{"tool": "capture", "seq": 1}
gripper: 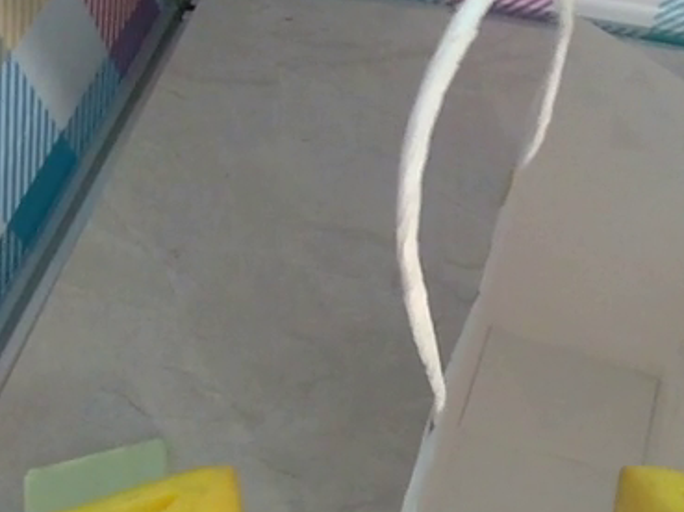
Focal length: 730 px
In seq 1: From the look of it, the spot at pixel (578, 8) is 23.7 inches from the camera.
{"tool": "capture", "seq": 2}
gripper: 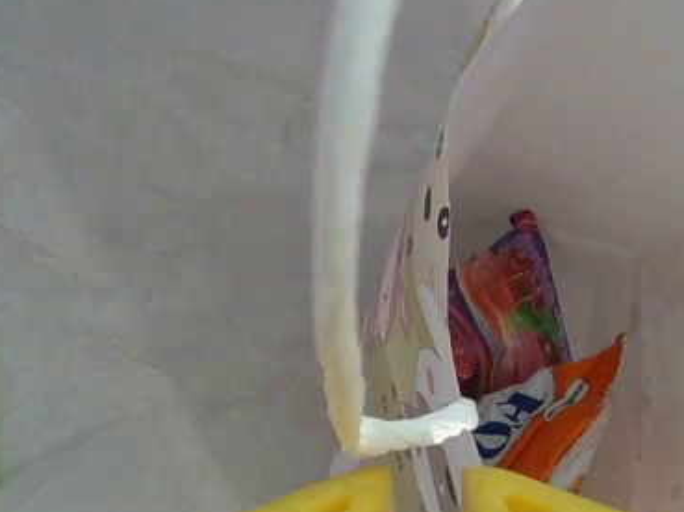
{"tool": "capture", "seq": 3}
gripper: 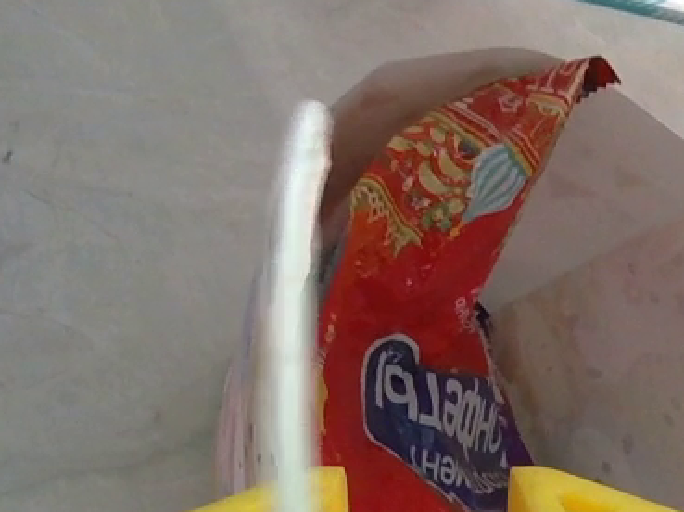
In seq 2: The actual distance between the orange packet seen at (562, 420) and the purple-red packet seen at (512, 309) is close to 2.6 inches.
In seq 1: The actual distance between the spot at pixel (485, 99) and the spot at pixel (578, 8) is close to 5.2 inches.
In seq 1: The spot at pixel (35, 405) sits 18.6 inches from the camera.
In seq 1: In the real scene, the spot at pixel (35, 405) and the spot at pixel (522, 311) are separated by 12.0 inches, point to point.
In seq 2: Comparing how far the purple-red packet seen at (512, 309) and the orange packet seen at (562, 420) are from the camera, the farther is the purple-red packet.
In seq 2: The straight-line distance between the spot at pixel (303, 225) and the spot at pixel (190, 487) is 5.5 inches.
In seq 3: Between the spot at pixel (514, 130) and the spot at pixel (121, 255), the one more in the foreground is the spot at pixel (514, 130).
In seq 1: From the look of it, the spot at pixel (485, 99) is 22.3 inches from the camera.
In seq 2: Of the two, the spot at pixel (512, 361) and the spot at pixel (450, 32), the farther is the spot at pixel (450, 32).
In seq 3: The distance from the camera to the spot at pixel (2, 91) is 16.1 inches.
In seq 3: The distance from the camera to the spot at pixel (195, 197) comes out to 16.8 inches.
